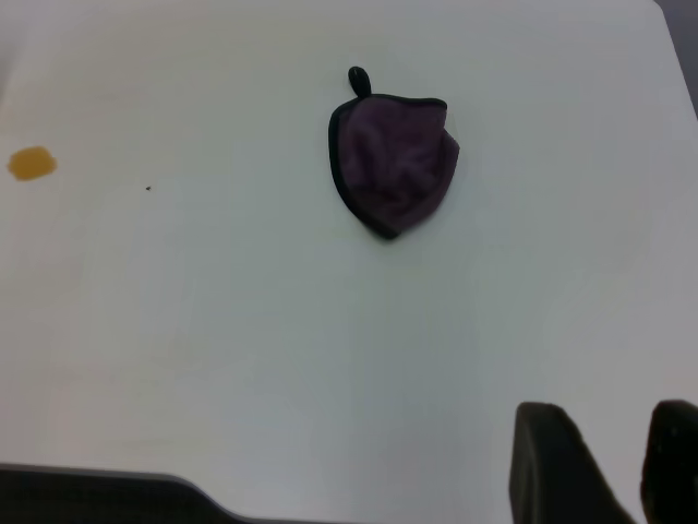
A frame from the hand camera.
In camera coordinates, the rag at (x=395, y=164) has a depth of 58.7 centimetres.
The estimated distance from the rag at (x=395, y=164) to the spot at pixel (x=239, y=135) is 15.0 centimetres.
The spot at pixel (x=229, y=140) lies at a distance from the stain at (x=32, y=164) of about 17.2 centimetres.
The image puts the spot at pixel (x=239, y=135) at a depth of 61.9 centimetres.
